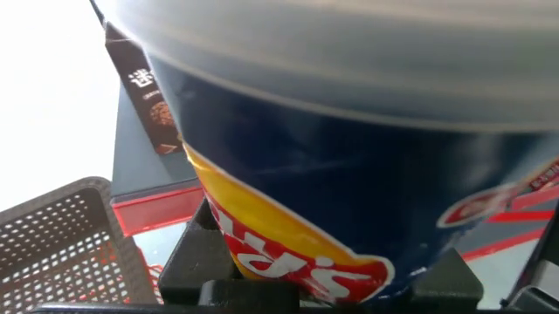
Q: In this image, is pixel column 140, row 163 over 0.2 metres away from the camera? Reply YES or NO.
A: YES
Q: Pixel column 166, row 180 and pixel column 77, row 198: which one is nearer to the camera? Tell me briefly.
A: Closer: pixel column 166, row 180
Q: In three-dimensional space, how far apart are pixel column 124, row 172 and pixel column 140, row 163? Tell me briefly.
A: Somewhere around 0.019 metres.
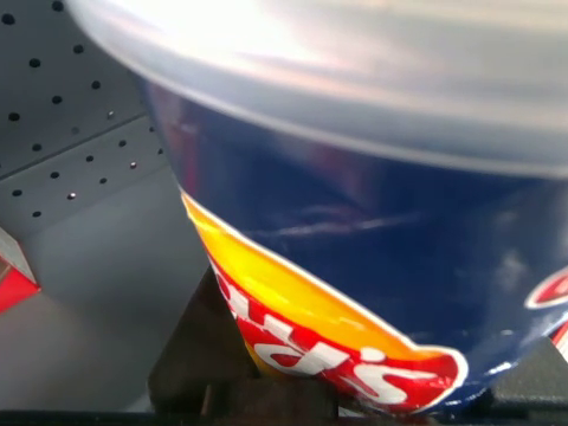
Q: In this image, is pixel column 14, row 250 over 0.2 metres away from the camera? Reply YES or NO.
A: YES
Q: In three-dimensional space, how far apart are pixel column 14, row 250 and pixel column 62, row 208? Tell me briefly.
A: Somewhere around 0.038 metres.
